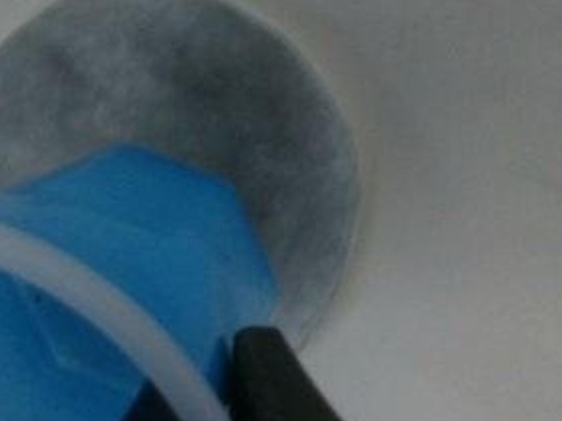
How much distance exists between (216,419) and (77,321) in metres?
0.080

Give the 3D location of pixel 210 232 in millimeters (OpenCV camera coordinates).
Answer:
(-13, 4, 171)

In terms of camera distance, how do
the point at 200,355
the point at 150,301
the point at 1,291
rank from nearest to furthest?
the point at 200,355, the point at 150,301, the point at 1,291

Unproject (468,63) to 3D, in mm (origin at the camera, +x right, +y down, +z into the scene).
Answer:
(35, -28, 176)

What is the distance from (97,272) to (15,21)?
2.77 inches

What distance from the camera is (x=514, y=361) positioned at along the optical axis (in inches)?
7.28

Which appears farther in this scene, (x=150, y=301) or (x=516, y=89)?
(x=516, y=89)

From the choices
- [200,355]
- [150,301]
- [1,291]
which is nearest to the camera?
[200,355]

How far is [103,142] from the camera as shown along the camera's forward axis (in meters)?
0.178

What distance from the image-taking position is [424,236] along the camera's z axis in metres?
0.182

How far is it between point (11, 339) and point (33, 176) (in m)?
0.034

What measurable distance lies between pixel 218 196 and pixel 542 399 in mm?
73

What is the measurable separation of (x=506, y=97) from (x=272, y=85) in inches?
1.70

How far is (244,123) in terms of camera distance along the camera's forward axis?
0.176m

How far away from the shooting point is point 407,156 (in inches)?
7.07

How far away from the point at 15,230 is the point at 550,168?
0.326ft

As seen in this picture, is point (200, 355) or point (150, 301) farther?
point (150, 301)

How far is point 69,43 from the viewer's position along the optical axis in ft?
0.583

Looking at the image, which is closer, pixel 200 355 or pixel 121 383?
pixel 200 355

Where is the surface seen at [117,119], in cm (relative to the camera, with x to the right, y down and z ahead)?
(-3.2, -1.8, 17.7)

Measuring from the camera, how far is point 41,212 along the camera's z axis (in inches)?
6.42

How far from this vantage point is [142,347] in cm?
11.5

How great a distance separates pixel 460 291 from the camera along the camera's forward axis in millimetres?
183
